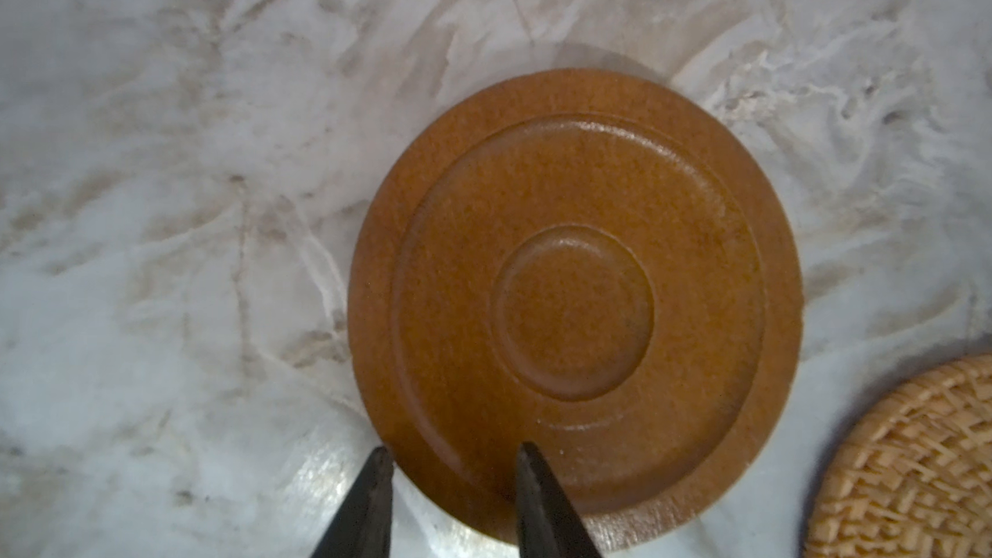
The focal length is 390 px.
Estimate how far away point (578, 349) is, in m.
0.098
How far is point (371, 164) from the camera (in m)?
0.105
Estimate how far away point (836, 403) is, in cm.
10.5
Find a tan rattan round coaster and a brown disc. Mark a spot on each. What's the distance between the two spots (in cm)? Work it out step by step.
Tan rattan round coaster: at (914, 512), depth ≈ 10.1 cm
Brown disc: at (573, 301), depth ≈ 9.8 cm
Difference across the image ≈ 10.3 cm
Depth difference = 10.1 − 9.8 = 0.3 cm
Total distance = √(difference across the image² + depth difference²) = √(10.3² + 0.3²) = 10.3 cm
